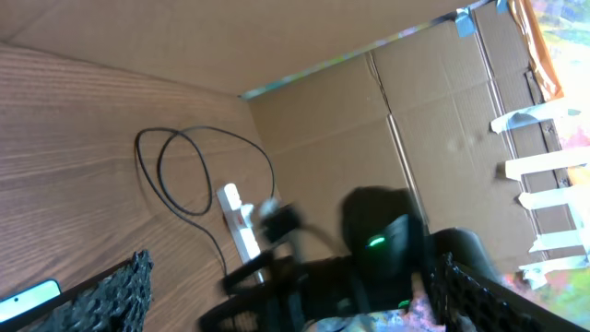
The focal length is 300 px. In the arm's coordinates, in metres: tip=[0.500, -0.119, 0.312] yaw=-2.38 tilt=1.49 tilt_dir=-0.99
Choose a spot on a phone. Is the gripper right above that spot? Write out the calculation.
Phone: pixel (21, 302)
Spot straight below the gripper: left of the picture
Offset right in the picture ~ 0.067 m
Offset up in the picture ~ 0.087 m
Picture right, in the arm's axes = (cos(yaw), sin(yaw)) = (cos(-2.38), sin(-2.38)) = (-0.724, -0.690)
Picture up, in the arm's axes = (-sin(yaw), cos(yaw)) = (0.690, -0.724)
Move = offset right * picture right + offset up * picture up = 0.067 * (-0.724, -0.690) + 0.087 * (0.690, -0.724) = (0.012, -0.109) m
Goal = tip + move = (0.500, -0.119) + (0.012, -0.109) = (0.512, -0.228) m
Distance to move = sqrt(0.012**2 + (-0.109)**2) = 0.110 m
Lined up (within 0.02 m)? 0.110 >= 0.02, so no
